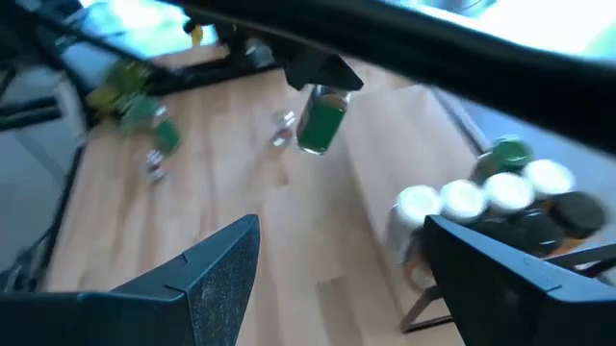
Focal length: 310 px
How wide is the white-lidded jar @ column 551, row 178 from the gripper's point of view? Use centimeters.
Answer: approx. 5cm
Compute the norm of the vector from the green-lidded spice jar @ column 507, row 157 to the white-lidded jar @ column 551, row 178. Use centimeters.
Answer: approx. 5cm
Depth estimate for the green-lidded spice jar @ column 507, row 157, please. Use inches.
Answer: approx. 14in
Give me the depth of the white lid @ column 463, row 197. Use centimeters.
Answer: approx. 33cm
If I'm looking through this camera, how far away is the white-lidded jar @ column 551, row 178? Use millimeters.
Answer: approx. 332mm
